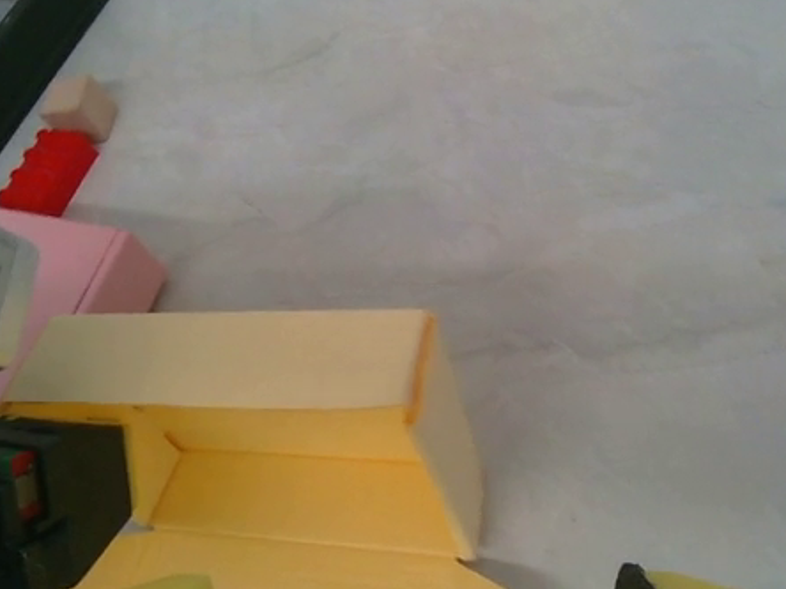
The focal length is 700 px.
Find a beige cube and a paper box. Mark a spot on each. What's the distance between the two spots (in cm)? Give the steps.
Beige cube: at (80, 105), depth ≈ 43.1 cm
Paper box: at (303, 464), depth ≈ 29.3 cm
Difference across the image ≈ 25.7 cm
Depth difference = 43.1 - 29.3 = 13.8 cm
Distance = sqrt(difference across the image^2 + depth difference^2) = sqrt(25.7^2 + 13.8^2) = 29.2 cm
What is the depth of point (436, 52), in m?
0.42
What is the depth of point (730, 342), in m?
0.29
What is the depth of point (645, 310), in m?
0.31
